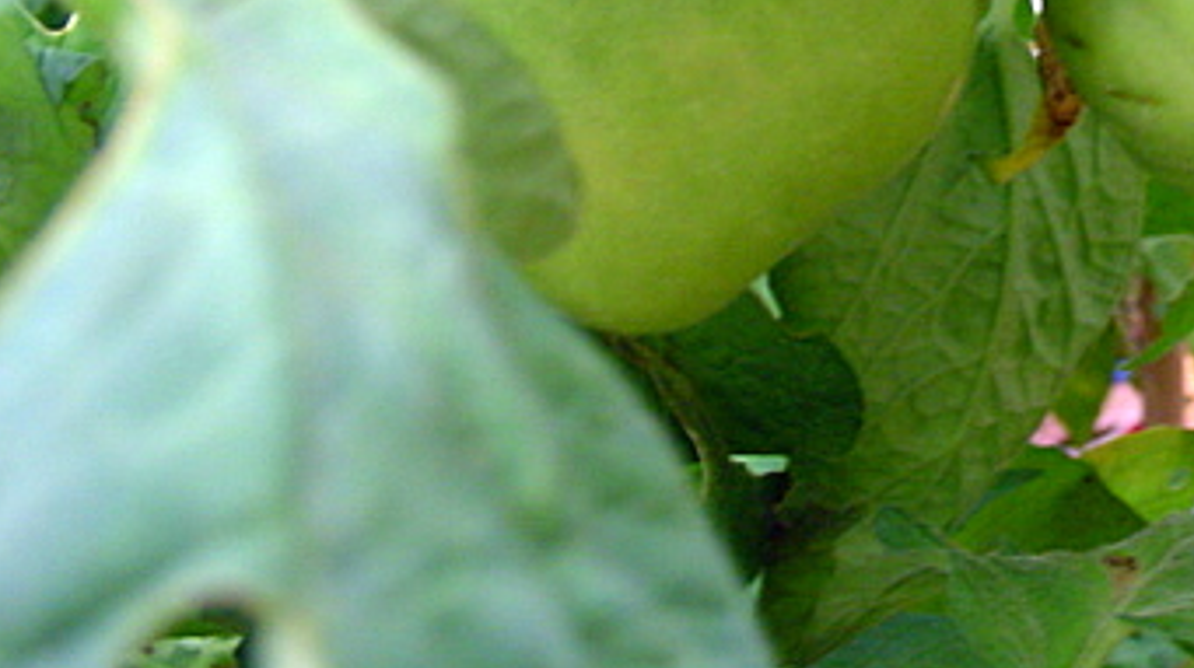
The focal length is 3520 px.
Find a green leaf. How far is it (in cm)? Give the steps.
Pixel: (947, 334)
Endpoints: (800, 648), (1031, 68)
Size in the image = √((1031 − 800)² + (648 − 68)²) = 624 px
Actual size ≈ 8.9 cm
Depth = focal length × actual size / size in the image = 3520 × 8.9 / 624 = 50.2 cm
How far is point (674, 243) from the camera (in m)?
0.392
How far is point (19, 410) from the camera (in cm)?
24.2
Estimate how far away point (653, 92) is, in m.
0.381
